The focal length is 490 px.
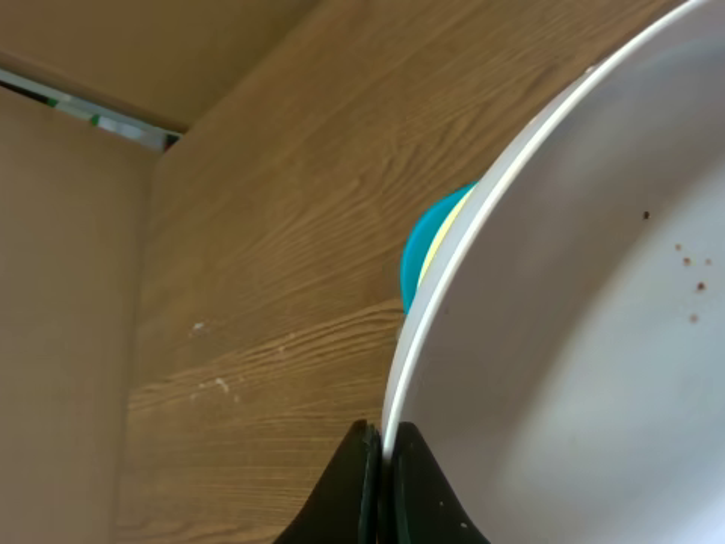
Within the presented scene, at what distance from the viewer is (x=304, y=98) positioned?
1.772ft

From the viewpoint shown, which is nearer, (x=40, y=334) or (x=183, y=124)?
(x=40, y=334)

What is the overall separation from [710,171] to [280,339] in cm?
39.8

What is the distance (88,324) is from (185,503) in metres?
0.311

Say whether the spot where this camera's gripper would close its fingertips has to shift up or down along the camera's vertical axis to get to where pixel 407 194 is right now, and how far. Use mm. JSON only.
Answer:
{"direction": "up", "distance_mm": 96}

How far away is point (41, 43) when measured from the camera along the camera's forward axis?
65.0 cm

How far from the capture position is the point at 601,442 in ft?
0.445

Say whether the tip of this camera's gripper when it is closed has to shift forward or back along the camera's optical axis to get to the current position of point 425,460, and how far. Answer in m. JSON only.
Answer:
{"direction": "back", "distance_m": 0.019}

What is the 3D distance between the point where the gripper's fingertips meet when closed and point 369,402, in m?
0.284

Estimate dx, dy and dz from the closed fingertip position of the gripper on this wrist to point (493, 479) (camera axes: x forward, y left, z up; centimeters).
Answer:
(2.7, -3.0, -1.9)

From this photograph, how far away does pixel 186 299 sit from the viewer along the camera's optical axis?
2.084 feet

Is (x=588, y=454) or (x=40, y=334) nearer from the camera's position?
(x=588, y=454)

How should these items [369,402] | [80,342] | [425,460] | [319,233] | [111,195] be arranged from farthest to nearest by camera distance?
[111,195] → [80,342] → [319,233] → [369,402] → [425,460]

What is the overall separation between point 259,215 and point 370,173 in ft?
0.575

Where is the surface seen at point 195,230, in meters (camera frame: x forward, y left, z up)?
(0.664, 0.222, 0.055)

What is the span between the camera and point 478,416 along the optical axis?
11.6cm

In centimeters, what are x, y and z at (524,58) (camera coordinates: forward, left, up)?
(33.8, -11.4, 15.0)

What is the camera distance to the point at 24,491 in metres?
0.600

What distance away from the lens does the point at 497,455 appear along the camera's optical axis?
0.122m

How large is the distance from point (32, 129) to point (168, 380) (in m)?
0.425

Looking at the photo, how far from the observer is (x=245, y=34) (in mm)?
625

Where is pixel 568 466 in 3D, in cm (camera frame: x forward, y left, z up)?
(13.3, -5.7, -5.4)

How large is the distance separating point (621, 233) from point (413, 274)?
0.229 meters

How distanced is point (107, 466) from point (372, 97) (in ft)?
1.925

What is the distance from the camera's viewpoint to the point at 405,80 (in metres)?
0.426

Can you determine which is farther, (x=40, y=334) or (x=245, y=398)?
(x=40, y=334)

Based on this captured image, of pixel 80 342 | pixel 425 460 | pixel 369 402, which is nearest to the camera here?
pixel 425 460
